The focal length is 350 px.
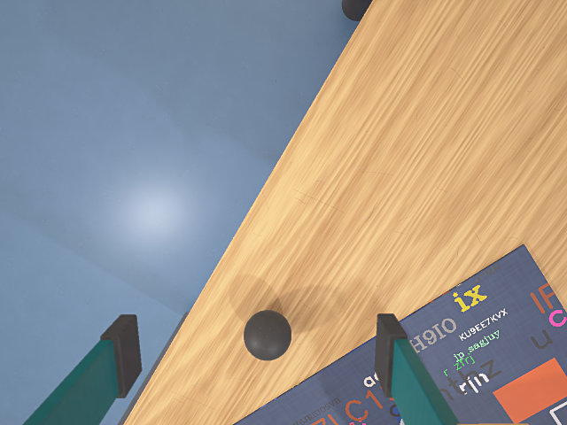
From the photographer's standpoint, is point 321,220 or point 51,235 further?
point 51,235

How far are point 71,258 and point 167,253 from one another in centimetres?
32.0

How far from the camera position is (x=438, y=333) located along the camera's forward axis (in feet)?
1.014

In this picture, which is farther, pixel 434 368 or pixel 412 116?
pixel 434 368

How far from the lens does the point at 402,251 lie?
29.7cm

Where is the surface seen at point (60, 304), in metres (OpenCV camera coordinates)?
(-0.751, 0.309, 1.195)

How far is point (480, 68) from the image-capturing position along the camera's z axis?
266mm

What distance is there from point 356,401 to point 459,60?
30.0 centimetres

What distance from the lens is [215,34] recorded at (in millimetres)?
1013

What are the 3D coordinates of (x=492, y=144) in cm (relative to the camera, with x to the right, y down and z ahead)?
(16.3, -5.3, 27.8)

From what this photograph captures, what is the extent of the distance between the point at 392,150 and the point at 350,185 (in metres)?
0.043

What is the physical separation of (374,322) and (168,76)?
974 millimetres

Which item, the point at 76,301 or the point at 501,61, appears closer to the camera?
the point at 501,61

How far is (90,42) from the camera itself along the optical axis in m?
1.024

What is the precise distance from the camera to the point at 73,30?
3.341 feet

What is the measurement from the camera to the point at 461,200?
287 millimetres

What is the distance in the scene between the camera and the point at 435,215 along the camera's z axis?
29.0 cm
